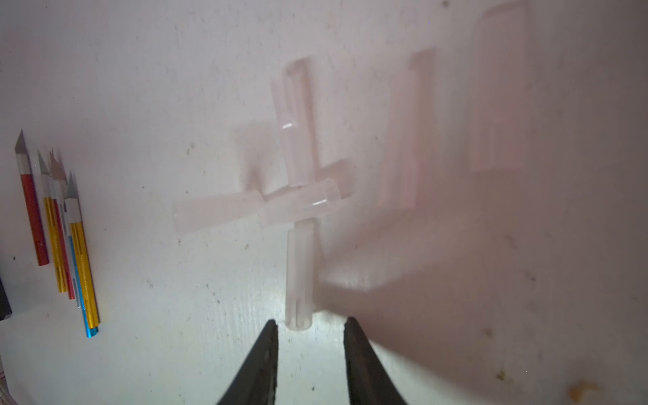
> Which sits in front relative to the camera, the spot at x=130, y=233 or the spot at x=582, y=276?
the spot at x=582, y=276
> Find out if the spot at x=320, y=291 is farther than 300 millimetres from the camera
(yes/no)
no
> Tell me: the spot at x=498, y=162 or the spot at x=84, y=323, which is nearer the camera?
the spot at x=498, y=162
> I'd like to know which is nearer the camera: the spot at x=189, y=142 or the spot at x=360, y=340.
the spot at x=360, y=340
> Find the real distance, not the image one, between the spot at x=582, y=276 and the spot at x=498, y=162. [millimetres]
39 millimetres
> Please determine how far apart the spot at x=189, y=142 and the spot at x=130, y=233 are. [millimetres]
98 millimetres
